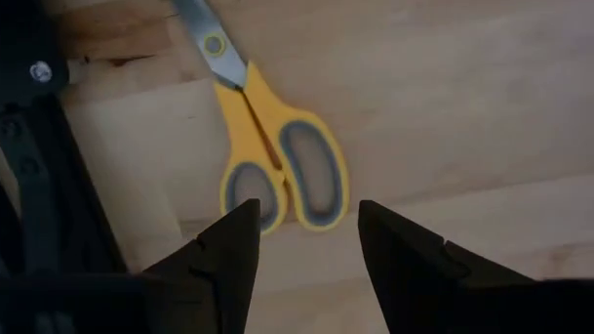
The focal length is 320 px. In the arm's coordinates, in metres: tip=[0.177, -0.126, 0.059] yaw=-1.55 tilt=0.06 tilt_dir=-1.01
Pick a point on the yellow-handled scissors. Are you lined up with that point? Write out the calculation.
Yellow-handled scissors: at (266, 149)
Spot straight below the gripper: (296, 156)
Error right in the picture ≈ -0.017 m
Error up in the picture ≈ 0.005 m
Picture right, in the arm's axes = (cos(yaw), sin(yaw)) = (cos(-1.55), sin(-1.55)) = (0.021, -1.000)
Picture up, in the arm's axes = (-sin(yaw), cos(yaw)) = (1.000, 0.021)
Move = error right · picture right + error up · picture up = -0.017 · (0.021, -1.000) + 0.005 · (1.000, 0.021) = (0.005, 0.017) m
New position = tip + move = (0.177, -0.126) + (0.005, 0.017) = (0.182, -0.109) m
Length of the move = √(0.005² + 0.017²) = 0.018 m
Lined up (within 0.02 m)? 0.018 < 0.02, so yes
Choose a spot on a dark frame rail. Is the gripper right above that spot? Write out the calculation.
Dark frame rail: at (37, 178)
Spot straight below the gripper: (296, 156)
Error right in the picture ≈ -0.136 m
Error up in the picture ≈ -0.005 m
Picture right, in the arm's axes = (cos(yaw), sin(yaw)) = (cos(-1.55), sin(-1.55)) = (0.021, -1.000)
Picture up, in the arm's axes = (-sin(yaw), cos(yaw)) = (1.000, 0.021)
Move = error right · picture right + error up · picture up = -0.136 · (0.021, -1.000) + (-0.005) · (1.000, 0.021) = (-0.008, 0.136) m
New position = tip + move = (0.177, -0.126) + (-0.008, 0.136) = (0.169, 0.010) m
Length of the move = √((-0.008)² + 0.136²) = 0.136 m
Lined up (within 0.02 m)? 0.136 ≥ 0.02, so no
